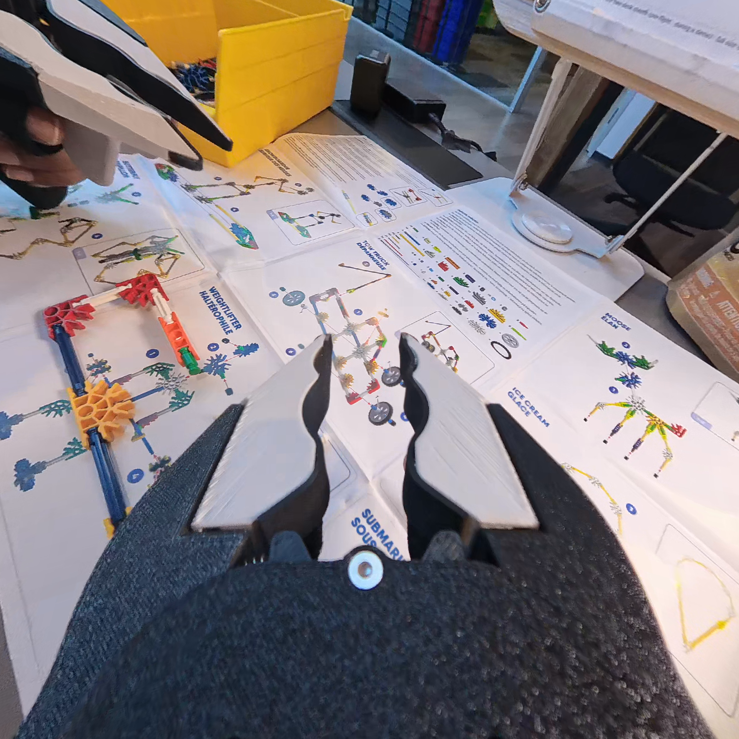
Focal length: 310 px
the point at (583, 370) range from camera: 10 in
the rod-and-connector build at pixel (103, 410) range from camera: 6 in
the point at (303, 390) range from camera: 4 in
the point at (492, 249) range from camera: 13 in
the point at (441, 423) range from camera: 3 in
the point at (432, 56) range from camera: 151 in
